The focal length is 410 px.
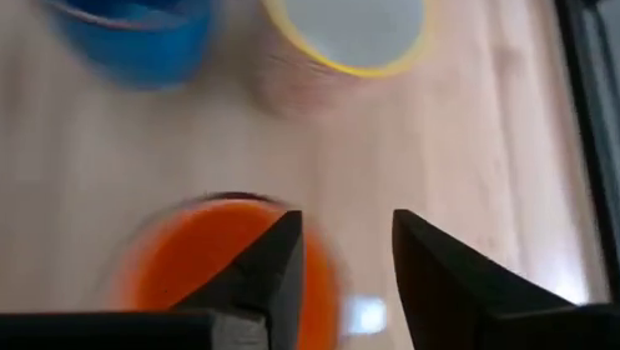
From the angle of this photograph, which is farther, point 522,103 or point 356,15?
point 522,103

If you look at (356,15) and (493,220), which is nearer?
(356,15)

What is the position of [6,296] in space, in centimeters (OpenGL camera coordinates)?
(-18.8, -7.5, -25.2)

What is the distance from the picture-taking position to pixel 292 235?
8.8cm

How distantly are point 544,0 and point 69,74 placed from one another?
19.09 inches

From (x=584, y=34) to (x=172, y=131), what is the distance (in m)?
0.46

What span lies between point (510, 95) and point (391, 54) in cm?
26.9

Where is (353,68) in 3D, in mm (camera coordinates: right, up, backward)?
(20, 49, -184)

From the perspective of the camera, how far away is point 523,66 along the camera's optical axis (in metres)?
0.42

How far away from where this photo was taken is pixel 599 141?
1.346 feet

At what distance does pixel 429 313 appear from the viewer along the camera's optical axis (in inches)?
3.17

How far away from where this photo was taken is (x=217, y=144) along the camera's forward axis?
0.26 m

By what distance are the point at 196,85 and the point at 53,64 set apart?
11.1 centimetres

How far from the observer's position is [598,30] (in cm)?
45.6

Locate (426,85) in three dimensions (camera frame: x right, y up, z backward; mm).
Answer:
(108, 84, -375)

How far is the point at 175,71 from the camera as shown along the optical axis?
0.23 m

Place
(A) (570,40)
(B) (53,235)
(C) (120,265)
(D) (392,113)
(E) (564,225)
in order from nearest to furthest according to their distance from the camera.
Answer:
(C) (120,265) < (B) (53,235) < (D) (392,113) < (E) (564,225) < (A) (570,40)

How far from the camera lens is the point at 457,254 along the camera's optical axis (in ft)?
0.26

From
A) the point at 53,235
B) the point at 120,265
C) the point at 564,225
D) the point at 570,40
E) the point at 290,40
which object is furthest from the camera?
the point at 570,40

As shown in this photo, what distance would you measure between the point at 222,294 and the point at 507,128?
395 mm

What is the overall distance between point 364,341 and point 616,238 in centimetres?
29.2

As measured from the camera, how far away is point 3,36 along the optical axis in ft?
0.91

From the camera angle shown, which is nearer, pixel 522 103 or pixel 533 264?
pixel 533 264
